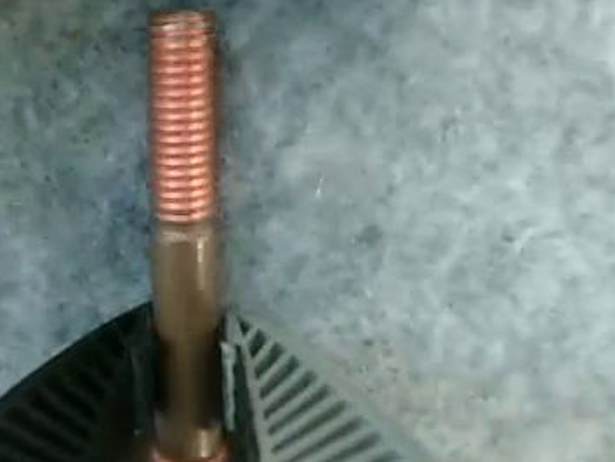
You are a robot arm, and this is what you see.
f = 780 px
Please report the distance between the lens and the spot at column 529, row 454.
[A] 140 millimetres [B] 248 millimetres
A

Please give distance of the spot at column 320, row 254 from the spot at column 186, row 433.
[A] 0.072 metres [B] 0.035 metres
B

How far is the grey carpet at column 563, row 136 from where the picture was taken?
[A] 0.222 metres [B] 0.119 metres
B

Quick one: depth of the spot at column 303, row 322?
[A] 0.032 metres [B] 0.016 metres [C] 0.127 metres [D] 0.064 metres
C

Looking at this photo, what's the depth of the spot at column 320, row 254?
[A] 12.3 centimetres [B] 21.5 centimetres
A

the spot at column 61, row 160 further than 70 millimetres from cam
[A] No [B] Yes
B

